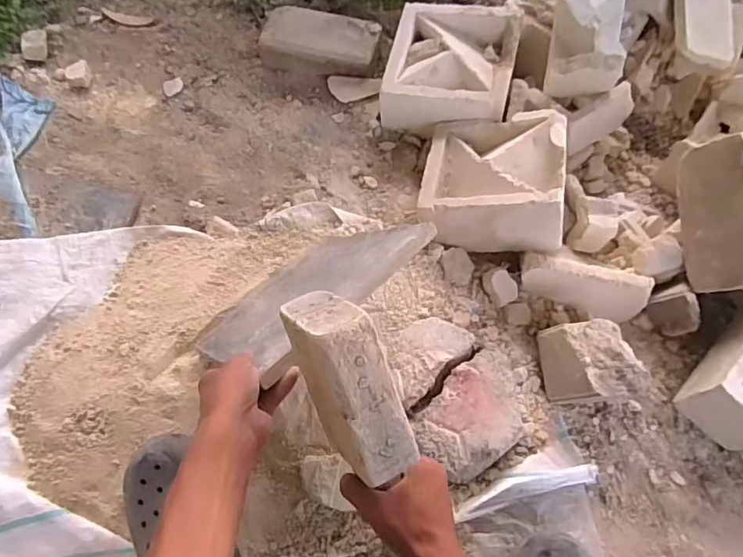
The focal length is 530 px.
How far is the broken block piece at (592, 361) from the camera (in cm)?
71.3
